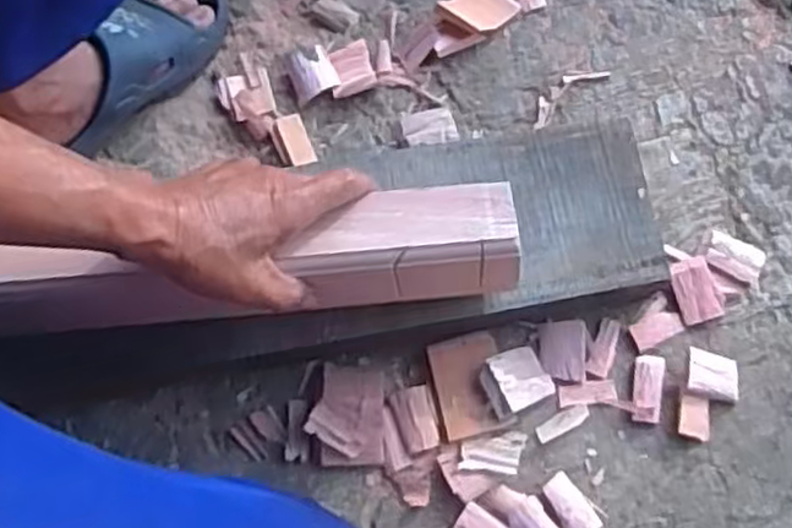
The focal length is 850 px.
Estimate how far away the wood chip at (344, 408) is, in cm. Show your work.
Edges: (344, 366), (344, 466)
True span: about 8.0 cm
Apparent span = 466 - 366 = 100 px
Depth = focal length * true span / apparent span = 850 * 8.0 / 100 = 68.0 cm
